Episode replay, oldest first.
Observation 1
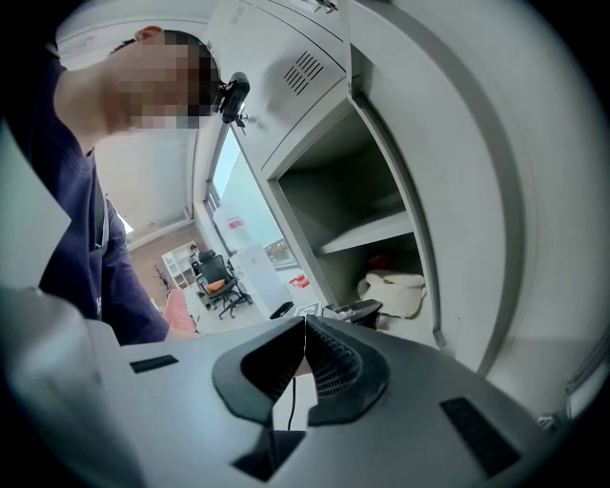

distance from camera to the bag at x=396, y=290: 32 cm
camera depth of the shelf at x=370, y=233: 27 cm
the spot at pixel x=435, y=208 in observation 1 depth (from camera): 13 cm
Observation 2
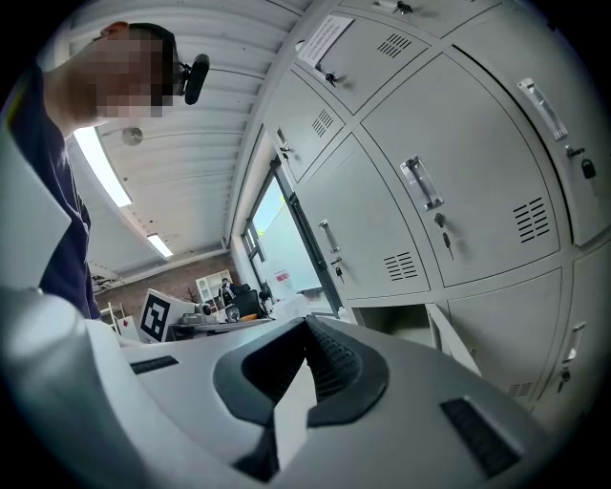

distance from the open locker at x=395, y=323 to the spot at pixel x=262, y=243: 277 cm
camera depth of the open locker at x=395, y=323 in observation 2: 53 cm
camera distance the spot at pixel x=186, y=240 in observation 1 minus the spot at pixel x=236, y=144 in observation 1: 184 cm
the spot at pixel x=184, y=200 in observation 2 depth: 202 cm
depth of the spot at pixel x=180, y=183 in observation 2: 168 cm
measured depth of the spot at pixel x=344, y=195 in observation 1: 58 cm
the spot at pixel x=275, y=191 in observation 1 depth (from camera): 33 cm
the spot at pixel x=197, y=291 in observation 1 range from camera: 324 cm
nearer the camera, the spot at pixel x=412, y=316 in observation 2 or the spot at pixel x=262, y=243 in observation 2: the spot at pixel x=412, y=316 in observation 2
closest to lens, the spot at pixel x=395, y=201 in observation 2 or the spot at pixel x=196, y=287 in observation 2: the spot at pixel x=395, y=201 in observation 2
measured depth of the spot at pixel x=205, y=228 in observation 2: 317 cm
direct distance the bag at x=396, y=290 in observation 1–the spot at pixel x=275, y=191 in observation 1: 38 cm
